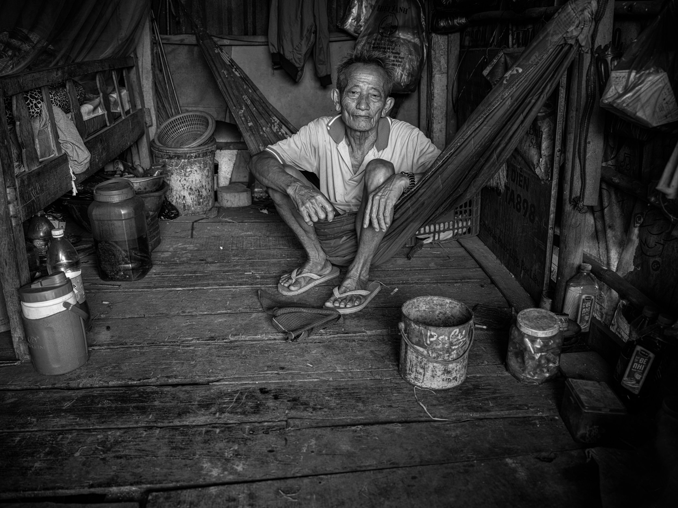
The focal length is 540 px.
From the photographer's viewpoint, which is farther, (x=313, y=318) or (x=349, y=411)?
(x=313, y=318)

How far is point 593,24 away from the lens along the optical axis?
1868 mm

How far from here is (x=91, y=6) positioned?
8.93 feet

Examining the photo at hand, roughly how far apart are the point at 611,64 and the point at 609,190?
0.49 meters

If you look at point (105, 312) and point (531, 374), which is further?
point (105, 312)

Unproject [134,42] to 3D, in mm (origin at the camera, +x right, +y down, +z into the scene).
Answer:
(-1379, -1427, 3645)

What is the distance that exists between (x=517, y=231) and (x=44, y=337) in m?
2.08

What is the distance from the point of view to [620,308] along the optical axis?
208 centimetres

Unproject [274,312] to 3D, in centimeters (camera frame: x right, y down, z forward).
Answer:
(-28, 25, 233)

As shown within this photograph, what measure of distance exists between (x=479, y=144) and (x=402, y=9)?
1784mm

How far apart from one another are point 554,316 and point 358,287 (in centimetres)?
92

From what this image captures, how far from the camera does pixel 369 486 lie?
1443 millimetres

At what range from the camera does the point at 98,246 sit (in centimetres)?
264

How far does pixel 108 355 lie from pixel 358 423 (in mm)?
1009

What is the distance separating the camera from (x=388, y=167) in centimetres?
236

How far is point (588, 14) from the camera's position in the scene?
184 centimetres

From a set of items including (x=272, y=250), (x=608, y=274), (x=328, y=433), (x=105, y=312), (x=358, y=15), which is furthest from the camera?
(x=358, y=15)

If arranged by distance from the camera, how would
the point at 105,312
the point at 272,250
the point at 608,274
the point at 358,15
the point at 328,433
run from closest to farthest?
the point at 328,433
the point at 608,274
the point at 105,312
the point at 272,250
the point at 358,15

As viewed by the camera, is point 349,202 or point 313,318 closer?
point 313,318

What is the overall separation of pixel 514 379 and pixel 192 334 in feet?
4.12

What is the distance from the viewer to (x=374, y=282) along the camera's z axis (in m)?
2.58

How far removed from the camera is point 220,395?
1817mm

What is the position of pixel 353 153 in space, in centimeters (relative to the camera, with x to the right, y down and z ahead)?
(7, -48, 259)
